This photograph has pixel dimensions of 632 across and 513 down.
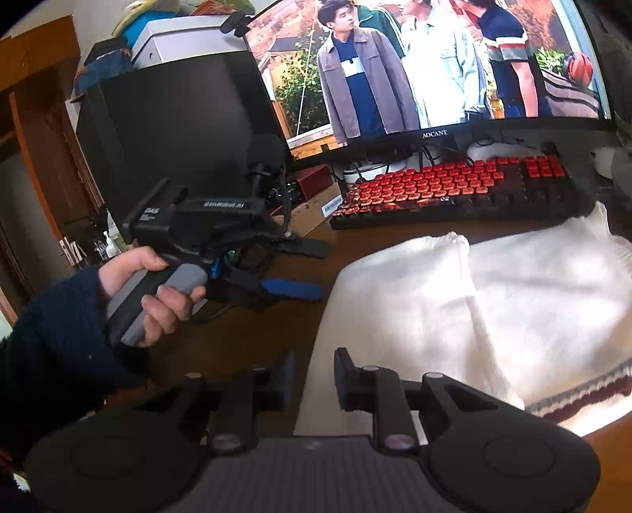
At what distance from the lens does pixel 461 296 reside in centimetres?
17.3

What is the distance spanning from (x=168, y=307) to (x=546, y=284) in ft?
0.968

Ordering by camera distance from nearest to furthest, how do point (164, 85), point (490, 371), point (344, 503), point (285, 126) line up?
point (344, 503)
point (490, 371)
point (164, 85)
point (285, 126)

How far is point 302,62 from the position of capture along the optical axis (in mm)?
417

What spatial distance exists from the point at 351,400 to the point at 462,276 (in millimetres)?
145

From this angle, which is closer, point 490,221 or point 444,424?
point 444,424

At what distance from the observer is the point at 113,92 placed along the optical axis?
31.8cm

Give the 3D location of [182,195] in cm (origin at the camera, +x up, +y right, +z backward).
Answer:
(8.9, -13.3, -26.2)

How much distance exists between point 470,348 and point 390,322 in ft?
0.157

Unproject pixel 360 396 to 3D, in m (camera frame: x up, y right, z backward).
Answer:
(-0.036, 0.014, -0.090)

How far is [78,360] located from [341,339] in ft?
0.729

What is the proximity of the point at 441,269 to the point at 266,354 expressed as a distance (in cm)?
16.2

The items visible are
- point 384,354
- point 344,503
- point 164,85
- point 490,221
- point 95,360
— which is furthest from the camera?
point 164,85

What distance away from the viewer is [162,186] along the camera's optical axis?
25.3 cm

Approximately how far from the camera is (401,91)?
35.2cm

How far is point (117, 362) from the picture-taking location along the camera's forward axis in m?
0.200

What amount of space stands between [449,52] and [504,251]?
0.293m

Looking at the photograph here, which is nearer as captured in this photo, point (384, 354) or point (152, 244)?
point (384, 354)

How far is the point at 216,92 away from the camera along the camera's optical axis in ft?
1.490

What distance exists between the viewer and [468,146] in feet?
1.236

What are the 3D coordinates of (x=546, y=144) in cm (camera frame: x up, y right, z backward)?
(22.9, 37.4, -32.7)

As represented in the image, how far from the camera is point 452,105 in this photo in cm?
32.0

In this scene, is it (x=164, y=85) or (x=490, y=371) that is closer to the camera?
(x=490, y=371)
